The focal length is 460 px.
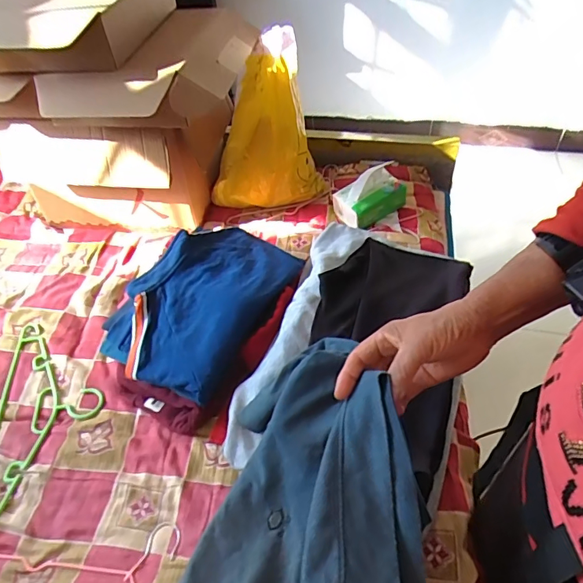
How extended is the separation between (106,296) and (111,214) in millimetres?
228

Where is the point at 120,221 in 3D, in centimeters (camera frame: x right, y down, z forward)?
(-40.1, -16.4, 107.4)

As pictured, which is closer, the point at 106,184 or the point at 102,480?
the point at 102,480

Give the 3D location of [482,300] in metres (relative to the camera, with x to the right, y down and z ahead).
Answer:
(0.173, 0.008, 0.416)

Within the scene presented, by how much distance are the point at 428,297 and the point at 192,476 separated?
476 millimetres

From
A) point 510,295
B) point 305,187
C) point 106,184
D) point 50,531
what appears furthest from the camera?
point 305,187

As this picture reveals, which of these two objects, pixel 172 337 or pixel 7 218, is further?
pixel 7 218

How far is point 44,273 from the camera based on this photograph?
98.5 centimetres

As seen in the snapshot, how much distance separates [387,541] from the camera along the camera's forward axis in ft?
1.366

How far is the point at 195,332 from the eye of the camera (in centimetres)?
72.9

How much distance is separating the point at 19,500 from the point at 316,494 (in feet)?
1.622

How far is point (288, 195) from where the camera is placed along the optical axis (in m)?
1.134

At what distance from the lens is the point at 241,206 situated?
1132 millimetres

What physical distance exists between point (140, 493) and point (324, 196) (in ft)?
2.586

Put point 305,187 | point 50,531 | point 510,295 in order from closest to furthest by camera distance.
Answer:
point 510,295 → point 50,531 → point 305,187

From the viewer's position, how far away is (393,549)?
41.3cm

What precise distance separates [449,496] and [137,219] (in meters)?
0.853

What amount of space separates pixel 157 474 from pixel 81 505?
109 mm

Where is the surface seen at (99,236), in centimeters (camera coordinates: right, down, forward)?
(-43.8, -12.6, 104.8)

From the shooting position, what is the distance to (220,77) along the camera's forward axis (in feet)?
2.638

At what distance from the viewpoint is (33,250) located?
1.028m

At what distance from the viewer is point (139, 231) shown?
108.3 centimetres

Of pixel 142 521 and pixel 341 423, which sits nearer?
pixel 341 423
